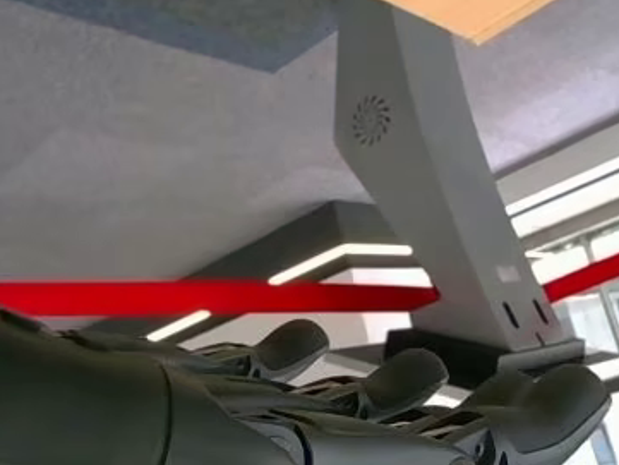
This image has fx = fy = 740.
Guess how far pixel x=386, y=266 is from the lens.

3.81 m

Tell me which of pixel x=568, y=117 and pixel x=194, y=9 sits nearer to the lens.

pixel x=194, y=9

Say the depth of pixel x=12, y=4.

1.76 m

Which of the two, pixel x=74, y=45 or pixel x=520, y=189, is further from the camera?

pixel x=520, y=189

